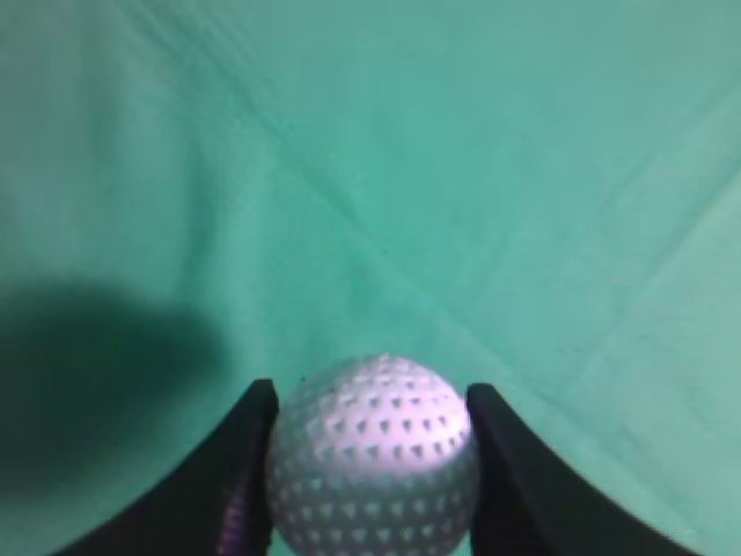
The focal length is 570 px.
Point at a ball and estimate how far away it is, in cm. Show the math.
Position in the image: (372, 472)
Edges: (268, 455), (477, 455)
Apparent size = 477 - 268 = 209 px
True size ≈ 3.5 cm
Depth = focal length × true size / apparent size = 570 × 3.5 / 209 = 9.5 cm
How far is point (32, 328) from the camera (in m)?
0.21
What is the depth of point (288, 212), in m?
0.22
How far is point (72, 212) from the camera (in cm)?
21.6
